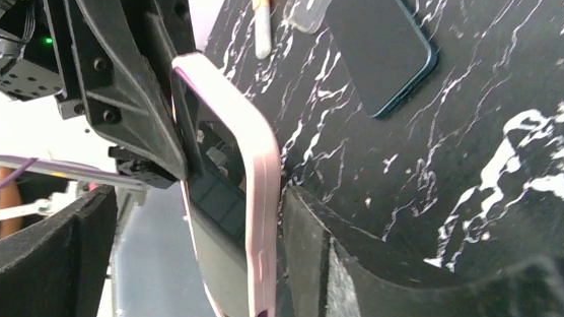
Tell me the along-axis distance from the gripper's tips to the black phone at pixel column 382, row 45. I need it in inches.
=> 7.9 inches
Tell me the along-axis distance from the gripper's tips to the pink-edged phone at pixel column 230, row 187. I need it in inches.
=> 0.5 inches
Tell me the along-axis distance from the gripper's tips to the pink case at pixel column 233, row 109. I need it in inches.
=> 0.7 inches
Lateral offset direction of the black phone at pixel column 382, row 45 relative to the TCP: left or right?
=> right
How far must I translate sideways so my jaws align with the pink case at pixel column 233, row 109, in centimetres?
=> right 1.2 centimetres
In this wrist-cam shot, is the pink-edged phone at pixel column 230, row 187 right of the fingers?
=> yes
